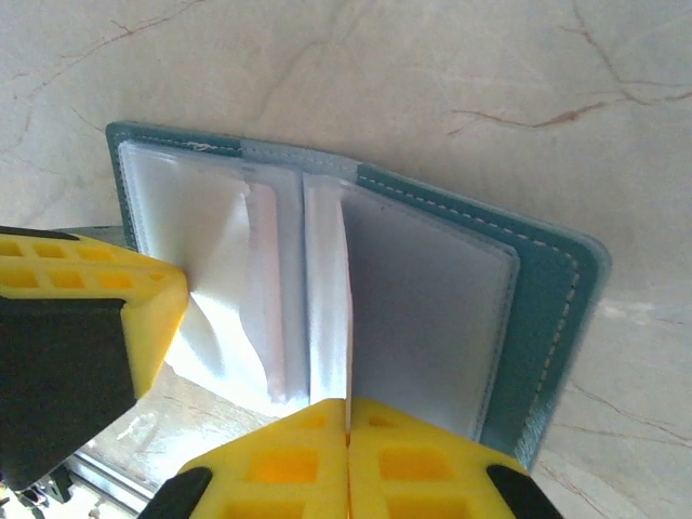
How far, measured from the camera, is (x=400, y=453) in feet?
0.231

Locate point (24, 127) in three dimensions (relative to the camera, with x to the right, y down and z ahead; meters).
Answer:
(-0.131, -0.055, 0.174)

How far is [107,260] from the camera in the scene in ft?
0.452

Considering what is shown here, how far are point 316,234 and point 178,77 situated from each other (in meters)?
0.064

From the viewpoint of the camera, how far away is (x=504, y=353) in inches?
4.31

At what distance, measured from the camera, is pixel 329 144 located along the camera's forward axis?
4.48 inches

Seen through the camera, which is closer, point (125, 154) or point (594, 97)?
point (594, 97)

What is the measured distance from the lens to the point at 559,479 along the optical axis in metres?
0.124

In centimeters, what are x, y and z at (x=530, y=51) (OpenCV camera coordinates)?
(3.8, -4.2, 8.5)

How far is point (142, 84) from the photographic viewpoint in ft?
0.445

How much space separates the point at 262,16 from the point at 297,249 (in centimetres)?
6.2

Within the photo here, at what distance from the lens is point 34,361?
99mm

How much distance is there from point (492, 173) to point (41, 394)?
0.121 m

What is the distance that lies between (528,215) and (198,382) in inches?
5.64

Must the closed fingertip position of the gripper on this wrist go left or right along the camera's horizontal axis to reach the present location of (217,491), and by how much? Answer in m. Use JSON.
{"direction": "left", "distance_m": 0.018}

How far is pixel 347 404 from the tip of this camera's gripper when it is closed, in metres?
0.012

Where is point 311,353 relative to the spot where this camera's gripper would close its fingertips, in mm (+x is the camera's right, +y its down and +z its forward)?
(-11, -5, 46)

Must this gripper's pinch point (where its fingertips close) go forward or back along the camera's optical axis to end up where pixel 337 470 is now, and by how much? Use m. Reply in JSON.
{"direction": "back", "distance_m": 0.030}

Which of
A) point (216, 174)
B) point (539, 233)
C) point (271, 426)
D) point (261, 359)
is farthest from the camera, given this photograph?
point (261, 359)

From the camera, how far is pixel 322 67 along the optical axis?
106 millimetres

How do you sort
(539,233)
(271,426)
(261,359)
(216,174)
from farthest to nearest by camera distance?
(261,359) → (216,174) → (539,233) → (271,426)

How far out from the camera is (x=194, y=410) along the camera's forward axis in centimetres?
20.6

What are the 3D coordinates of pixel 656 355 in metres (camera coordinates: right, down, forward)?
(0.073, 0.022, 0.097)

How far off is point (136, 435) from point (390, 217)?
22.5cm

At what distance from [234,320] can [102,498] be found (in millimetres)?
285

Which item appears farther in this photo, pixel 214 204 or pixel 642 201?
pixel 214 204

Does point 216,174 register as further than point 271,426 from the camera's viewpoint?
Yes
